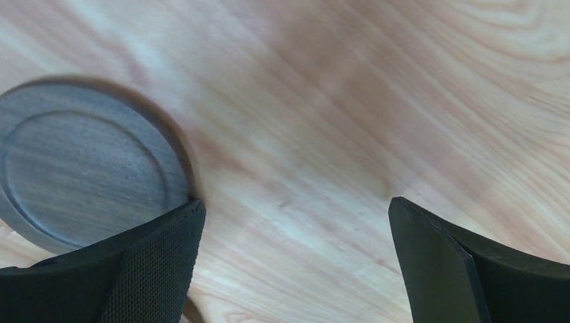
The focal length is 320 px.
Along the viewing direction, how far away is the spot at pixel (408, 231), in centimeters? Approximately 11.9 centimeters.
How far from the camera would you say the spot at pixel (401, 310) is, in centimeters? It's 18.8 centimeters away.
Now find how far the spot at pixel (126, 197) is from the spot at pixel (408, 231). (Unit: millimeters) Approximately 123 millimeters.
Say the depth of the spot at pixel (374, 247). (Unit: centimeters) That's 16.7 centimeters.
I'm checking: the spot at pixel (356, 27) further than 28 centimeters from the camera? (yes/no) no
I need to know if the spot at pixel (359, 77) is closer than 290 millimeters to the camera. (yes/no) yes
